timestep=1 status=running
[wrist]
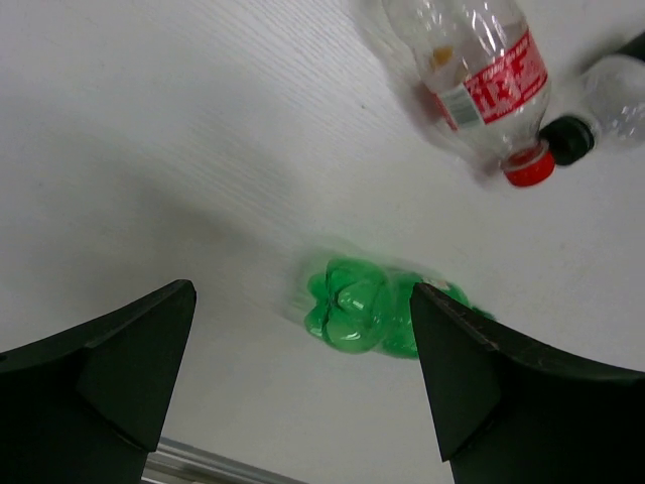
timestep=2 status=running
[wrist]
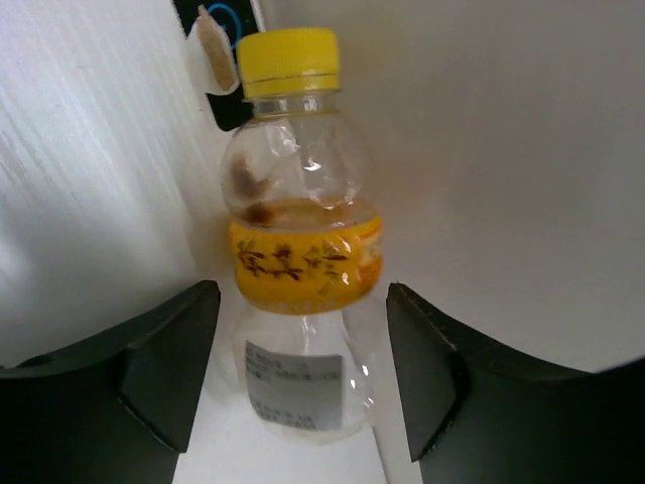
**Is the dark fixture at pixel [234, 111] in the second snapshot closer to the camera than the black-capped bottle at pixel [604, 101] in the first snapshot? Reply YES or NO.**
YES

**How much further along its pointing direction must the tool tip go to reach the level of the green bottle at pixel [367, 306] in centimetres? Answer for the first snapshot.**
4.0 cm

